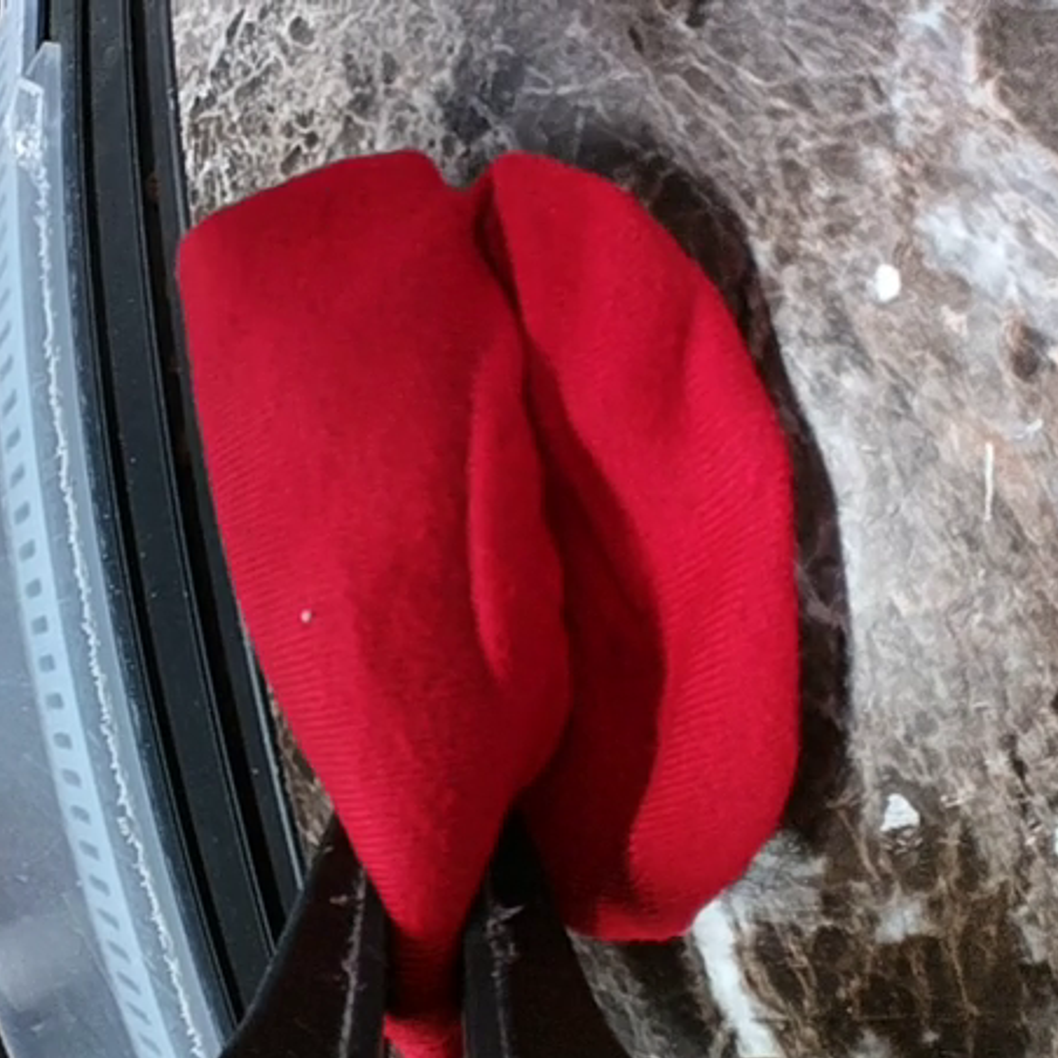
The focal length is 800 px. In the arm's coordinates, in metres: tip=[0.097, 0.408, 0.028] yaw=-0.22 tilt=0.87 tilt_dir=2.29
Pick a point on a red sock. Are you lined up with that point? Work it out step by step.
Red sock: pixel (497, 450)
Spot straight below the gripper: (533, 798)
Error right in the picture ≈ 0.008 m (measured in the arm's xy plane; from this camera angle, the point appears left of the landing spot)
Error up in the picture ≈ 0.041 m
Picture right, in the arm's axes = (cos(yaw), sin(yaw)) = (cos(-0.22), sin(-0.22)) = (0.976, -0.218)
Picture up, in the arm's axes = (-sin(yaw), cos(yaw)) = (0.218, 0.976)
Move = error right · picture right + error up · picture up = 0.008 · (0.976, -0.218) + 0.041 · (0.218, 0.976) = (0.017, 0.038) m
Target = tip + move = (0.097, 0.408) + (0.017, 0.038) = (0.114, 0.446) m
Distance to move = √(0.017² + 0.038²) = 0.042 m
Lined up (within 0.02 m)? 0.042 ≥ 0.02, so no
